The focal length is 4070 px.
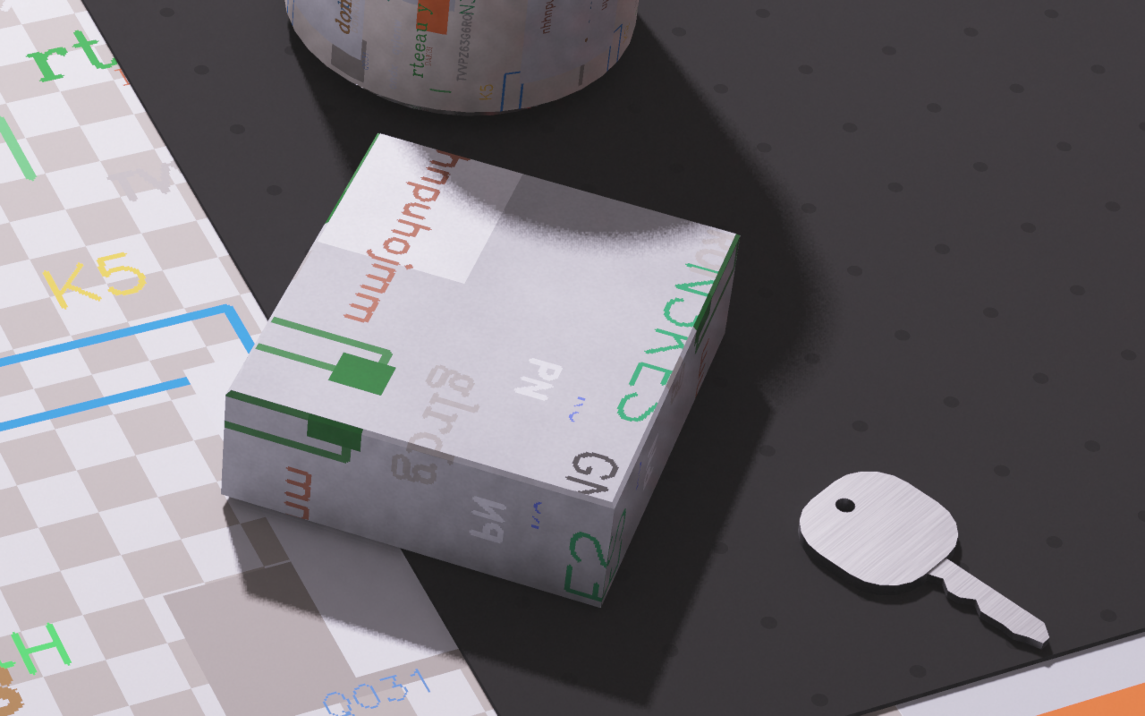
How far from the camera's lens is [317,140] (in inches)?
34.03

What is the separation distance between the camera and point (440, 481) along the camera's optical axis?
30.00 inches

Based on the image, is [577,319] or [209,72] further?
[209,72]

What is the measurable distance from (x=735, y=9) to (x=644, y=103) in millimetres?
41

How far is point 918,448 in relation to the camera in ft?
2.662

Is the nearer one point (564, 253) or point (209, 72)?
point (564, 253)

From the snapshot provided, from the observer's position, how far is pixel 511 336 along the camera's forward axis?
78.3 centimetres

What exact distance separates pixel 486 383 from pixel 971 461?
10.4cm

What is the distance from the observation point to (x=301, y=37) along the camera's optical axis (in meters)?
0.878

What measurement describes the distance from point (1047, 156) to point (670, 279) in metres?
0.122

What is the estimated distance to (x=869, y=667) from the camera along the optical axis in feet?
2.515

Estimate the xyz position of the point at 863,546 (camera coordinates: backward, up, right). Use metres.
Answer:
(-0.786, -0.036, 0.056)

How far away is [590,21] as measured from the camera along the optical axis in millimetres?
863

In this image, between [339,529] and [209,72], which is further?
[209,72]

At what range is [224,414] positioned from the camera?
76.9cm

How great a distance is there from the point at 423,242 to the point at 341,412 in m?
0.052

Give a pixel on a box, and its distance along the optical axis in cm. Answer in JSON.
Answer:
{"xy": [480, 368], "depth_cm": 77.6}

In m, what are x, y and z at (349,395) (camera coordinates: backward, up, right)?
(-0.767, -0.007, -0.042)
